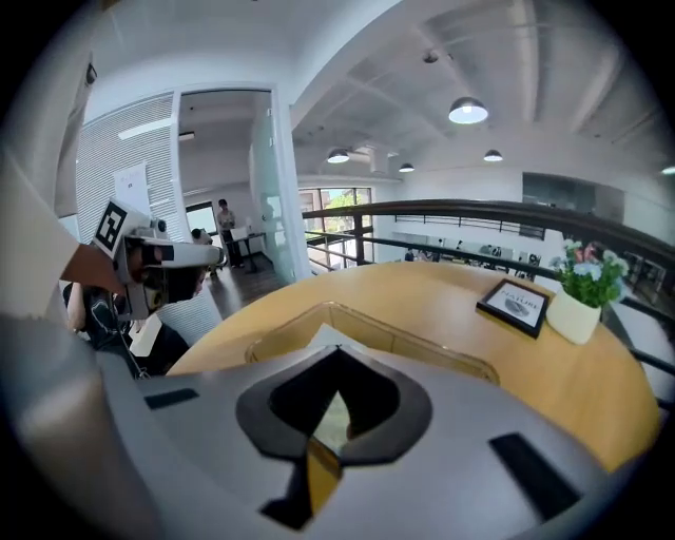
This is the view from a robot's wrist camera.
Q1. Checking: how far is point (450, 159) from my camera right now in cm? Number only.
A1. 387

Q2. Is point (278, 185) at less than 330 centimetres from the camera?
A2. yes

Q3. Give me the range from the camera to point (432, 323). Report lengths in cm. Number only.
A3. 28

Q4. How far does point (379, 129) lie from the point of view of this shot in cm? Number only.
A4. 355

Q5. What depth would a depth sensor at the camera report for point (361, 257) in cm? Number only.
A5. 116

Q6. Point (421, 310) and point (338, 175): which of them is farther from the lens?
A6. point (338, 175)

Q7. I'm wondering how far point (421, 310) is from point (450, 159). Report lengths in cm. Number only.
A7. 610

